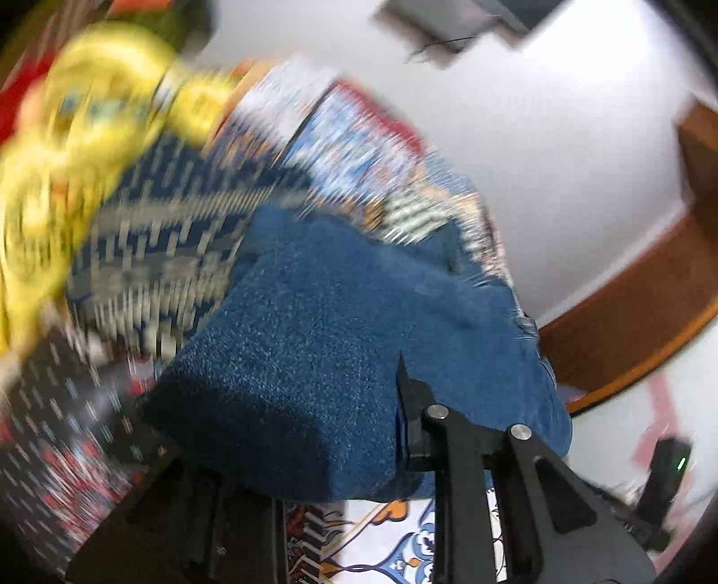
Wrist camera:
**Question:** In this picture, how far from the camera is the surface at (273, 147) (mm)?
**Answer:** roughly 344 mm

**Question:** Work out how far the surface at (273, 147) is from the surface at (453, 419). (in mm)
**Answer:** roughly 395 mm

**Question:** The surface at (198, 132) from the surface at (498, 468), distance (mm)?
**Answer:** roughly 433 mm

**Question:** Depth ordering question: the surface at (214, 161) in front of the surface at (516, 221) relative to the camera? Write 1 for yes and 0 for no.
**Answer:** 1

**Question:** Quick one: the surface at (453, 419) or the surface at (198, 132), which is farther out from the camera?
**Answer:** the surface at (198, 132)

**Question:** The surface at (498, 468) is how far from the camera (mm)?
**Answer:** roughly 61 mm

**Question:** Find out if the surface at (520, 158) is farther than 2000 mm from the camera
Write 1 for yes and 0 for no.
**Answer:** 0

